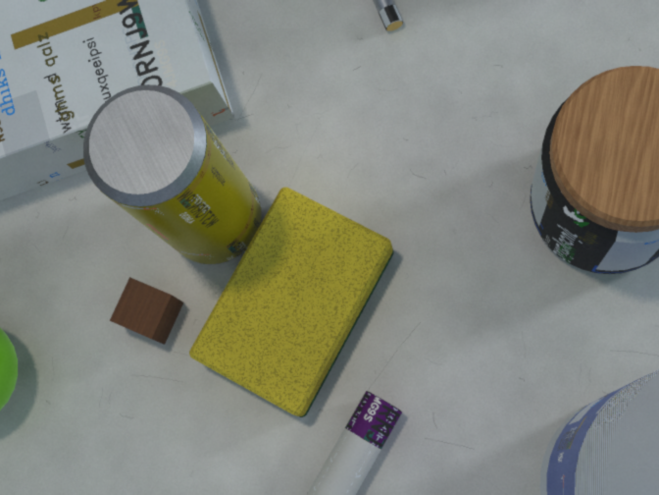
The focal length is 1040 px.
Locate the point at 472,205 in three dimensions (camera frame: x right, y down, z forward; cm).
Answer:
(7.5, -2.2, 54.5)

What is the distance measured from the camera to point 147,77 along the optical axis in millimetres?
523

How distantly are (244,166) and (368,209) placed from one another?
72 millimetres

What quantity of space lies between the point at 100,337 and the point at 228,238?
9.7 centimetres

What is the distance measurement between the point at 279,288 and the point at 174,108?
0.416 feet

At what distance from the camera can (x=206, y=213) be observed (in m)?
0.468

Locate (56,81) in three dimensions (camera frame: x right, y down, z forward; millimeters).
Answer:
(-139, -85, 528)

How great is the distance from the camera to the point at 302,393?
0.511 metres

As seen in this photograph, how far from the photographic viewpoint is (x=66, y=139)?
0.528 meters

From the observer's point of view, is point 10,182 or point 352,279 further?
point 10,182

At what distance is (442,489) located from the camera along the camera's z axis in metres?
0.517

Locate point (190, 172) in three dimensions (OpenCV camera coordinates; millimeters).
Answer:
(-57, -31, 427)

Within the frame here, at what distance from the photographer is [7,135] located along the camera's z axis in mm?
525

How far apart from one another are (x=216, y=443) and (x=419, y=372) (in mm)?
111

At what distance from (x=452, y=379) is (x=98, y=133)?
21.8 centimetres

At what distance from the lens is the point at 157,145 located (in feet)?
1.407

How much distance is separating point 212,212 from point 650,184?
19.2cm

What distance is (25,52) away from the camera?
534mm

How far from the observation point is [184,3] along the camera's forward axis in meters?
0.529
